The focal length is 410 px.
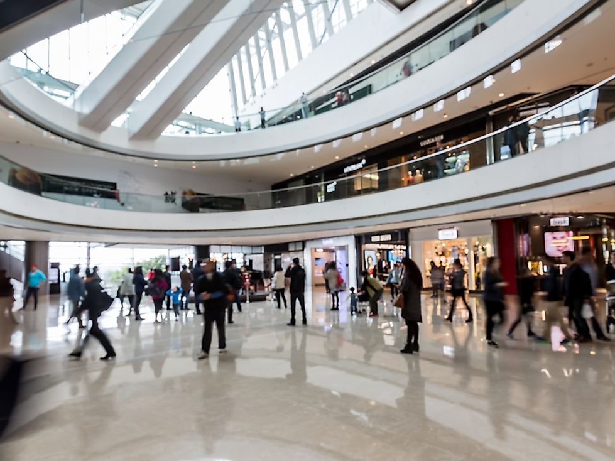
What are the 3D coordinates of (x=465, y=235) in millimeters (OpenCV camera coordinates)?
(7083, 214, 18091)

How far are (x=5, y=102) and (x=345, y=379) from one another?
15923mm

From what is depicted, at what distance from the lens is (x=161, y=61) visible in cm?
1651

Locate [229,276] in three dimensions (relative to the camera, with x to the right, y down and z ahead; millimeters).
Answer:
(-1580, 929, 8404)

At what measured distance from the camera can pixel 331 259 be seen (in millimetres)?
27475

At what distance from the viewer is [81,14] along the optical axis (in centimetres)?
777

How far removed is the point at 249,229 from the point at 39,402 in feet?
60.6

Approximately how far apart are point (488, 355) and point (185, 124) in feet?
72.7

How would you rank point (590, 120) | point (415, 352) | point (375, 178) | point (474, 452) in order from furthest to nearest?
1. point (375, 178)
2. point (590, 120)
3. point (415, 352)
4. point (474, 452)

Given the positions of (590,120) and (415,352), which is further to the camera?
(590,120)

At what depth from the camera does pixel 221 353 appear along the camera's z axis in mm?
7268

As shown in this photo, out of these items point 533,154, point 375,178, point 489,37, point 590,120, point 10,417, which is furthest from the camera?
point 375,178

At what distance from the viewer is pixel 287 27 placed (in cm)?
3311

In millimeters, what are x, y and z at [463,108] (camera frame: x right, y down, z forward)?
(6319, -4928, 16337)

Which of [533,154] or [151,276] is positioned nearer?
[533,154]

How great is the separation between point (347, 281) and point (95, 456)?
2096 cm

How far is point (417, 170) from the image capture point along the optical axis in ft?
52.4

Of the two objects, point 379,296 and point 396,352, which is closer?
point 396,352

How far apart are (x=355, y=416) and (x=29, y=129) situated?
1982 centimetres

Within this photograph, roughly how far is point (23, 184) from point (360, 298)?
1346 centimetres

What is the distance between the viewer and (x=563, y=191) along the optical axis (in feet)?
34.8

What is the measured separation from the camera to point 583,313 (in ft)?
24.6

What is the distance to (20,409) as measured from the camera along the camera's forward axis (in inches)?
86.7
